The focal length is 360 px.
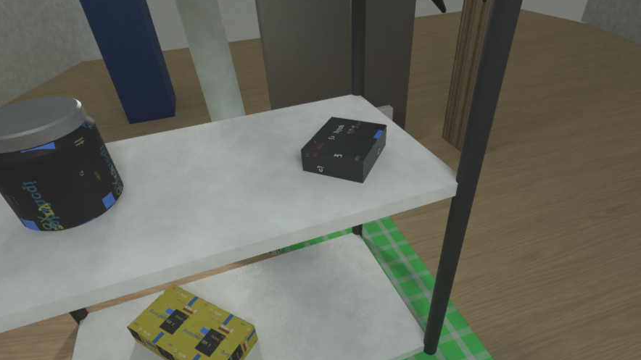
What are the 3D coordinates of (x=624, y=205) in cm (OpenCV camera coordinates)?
(142.0, 11.9, 166.0)

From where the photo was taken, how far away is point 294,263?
661mm

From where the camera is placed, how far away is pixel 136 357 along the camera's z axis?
0.53 metres

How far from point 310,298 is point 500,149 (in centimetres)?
190.3

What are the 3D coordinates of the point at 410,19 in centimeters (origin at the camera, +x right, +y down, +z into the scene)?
(43.9, -78.4, 174.3)

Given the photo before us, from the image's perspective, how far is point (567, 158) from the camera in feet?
6.54

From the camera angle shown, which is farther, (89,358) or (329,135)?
(89,358)

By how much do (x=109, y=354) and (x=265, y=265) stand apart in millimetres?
269

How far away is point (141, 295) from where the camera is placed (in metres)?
0.64

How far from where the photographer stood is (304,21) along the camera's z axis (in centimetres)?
159.8

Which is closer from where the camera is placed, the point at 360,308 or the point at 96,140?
the point at 96,140

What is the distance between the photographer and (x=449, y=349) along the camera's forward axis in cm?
52.9

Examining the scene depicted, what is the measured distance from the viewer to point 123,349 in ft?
1.78

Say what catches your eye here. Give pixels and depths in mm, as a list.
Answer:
- box (192, 329): 519 mm
- jar (54, 164): 291 mm

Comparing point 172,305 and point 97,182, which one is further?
point 172,305

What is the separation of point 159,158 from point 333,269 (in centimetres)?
35.9

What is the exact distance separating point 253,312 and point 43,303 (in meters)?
0.35

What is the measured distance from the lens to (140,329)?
1.721 ft
